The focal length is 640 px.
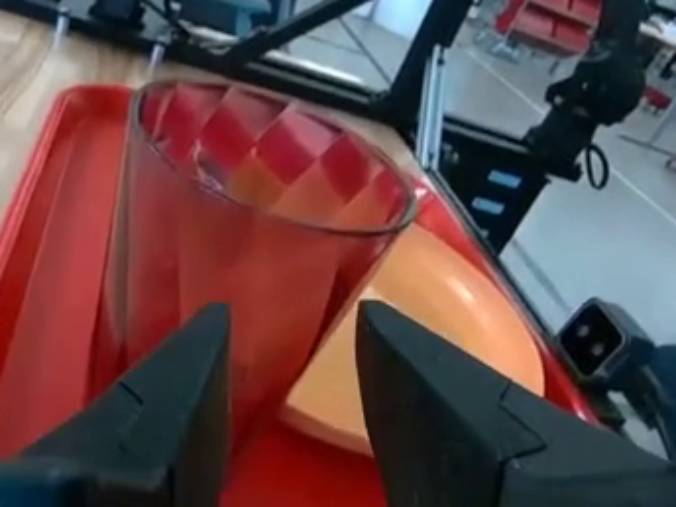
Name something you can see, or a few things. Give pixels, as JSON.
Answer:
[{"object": "cup", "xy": [250, 236]}]

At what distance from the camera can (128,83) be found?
23.82 inches

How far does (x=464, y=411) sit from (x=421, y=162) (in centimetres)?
70.3

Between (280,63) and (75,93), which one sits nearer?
(75,93)

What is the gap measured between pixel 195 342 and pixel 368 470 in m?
0.26

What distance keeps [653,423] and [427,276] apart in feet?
0.55

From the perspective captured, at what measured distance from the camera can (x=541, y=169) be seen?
35.51 inches

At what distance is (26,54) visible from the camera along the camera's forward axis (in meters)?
0.57

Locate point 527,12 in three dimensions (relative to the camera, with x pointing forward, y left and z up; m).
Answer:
(5.163, -1.466, 1.896)

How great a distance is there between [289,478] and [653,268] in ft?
10.89

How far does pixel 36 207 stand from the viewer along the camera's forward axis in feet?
1.18

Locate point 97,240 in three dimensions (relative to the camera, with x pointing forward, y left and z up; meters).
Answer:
(0.379, 0.150, 0.008)

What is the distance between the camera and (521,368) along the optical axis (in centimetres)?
39.2

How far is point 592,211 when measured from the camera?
3660mm

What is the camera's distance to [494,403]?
7.4 cm

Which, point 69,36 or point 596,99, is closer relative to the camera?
point 69,36

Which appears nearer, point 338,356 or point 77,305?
point 77,305

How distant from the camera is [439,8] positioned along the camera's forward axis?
755mm
